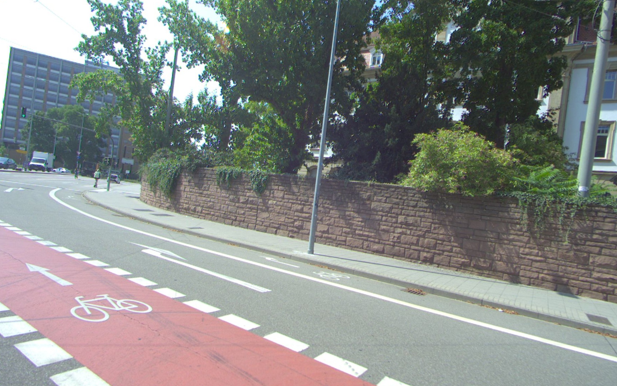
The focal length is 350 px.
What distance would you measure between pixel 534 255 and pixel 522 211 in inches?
45.7

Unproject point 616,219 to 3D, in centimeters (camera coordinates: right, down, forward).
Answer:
(755, 61, 840)

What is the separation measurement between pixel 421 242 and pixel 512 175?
349cm

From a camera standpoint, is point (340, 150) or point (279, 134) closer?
point (340, 150)

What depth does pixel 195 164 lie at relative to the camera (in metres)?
17.3

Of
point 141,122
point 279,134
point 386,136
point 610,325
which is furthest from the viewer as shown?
point 141,122

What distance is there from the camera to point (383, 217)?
1171 cm

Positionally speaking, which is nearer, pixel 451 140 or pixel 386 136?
pixel 451 140

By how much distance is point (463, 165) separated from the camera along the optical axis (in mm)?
10285

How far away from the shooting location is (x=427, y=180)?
415 inches

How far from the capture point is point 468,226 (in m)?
10.3

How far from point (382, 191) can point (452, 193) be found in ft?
7.60

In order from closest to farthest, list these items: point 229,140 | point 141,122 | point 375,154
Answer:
1. point 375,154
2. point 141,122
3. point 229,140

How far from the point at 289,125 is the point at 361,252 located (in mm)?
7777

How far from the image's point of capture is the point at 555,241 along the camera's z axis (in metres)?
9.08

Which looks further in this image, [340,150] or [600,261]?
[340,150]

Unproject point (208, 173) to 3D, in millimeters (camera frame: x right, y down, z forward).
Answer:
(-4764, -899, 16887)

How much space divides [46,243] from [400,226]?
934 centimetres

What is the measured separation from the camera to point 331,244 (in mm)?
12689

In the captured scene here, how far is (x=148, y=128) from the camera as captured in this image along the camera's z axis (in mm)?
28640

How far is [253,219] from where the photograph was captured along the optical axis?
49.0ft

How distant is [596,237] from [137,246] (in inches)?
442

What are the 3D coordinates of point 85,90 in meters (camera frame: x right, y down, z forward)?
(-17.70, -7.80, 28.51)
